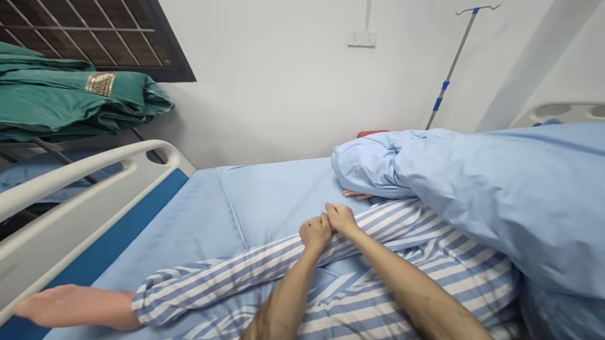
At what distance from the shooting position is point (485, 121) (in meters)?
0.98

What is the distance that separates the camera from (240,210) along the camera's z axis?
27.36 inches

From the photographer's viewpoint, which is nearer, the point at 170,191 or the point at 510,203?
the point at 510,203

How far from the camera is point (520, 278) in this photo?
0.28 metres

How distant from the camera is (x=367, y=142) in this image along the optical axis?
0.61 metres

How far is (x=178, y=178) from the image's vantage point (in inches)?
35.10

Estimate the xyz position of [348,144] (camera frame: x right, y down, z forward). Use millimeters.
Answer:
(175, -123, 648)

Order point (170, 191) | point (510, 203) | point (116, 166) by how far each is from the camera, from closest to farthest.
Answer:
point (510, 203), point (116, 166), point (170, 191)

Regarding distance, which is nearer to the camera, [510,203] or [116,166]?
[510,203]

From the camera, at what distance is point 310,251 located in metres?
0.37

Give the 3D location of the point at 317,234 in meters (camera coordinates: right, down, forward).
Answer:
(0.038, 0.192, 0.409)

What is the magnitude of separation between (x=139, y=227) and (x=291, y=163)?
0.62 m

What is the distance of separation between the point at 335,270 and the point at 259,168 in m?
0.69

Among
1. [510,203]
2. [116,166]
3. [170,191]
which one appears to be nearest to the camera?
[510,203]

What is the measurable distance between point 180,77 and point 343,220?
134.6 centimetres

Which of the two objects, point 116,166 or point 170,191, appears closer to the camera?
point 116,166

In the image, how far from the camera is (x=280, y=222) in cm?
62.6

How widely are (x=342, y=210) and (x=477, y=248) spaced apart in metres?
0.31

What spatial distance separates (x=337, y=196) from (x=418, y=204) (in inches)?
12.04

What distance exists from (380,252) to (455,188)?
0.23 meters

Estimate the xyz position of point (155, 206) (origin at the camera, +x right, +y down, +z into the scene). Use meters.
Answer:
(-0.498, 0.168, 0.742)

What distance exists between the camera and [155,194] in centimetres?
74.9

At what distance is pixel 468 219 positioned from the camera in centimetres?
29.0
